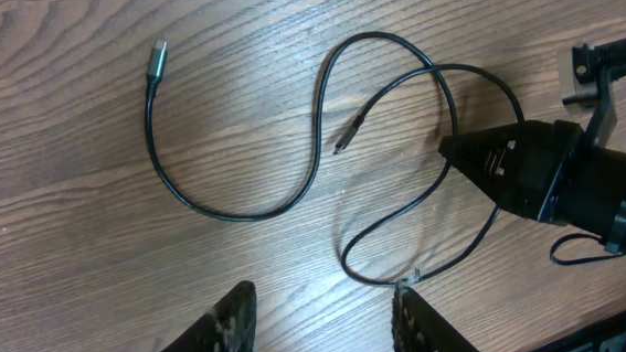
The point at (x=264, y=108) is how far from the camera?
30.2 cm
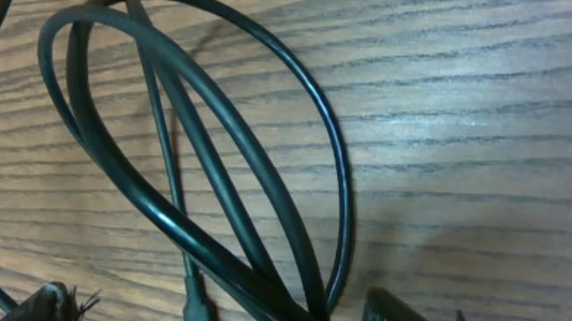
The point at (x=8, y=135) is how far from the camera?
22.9 cm
